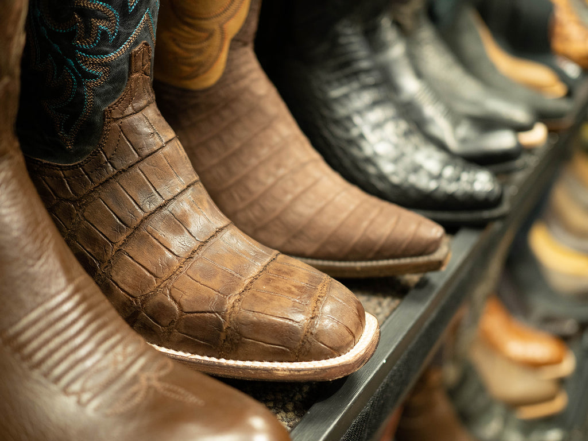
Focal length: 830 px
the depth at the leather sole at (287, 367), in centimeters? 45.9 cm.
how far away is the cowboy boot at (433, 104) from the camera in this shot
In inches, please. 29.4 in.
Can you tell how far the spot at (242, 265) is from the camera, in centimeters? 47.9 cm.
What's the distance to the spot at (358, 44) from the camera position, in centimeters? 65.4 cm.
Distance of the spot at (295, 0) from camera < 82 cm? Yes.
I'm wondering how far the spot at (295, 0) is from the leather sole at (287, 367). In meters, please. 0.287 m.
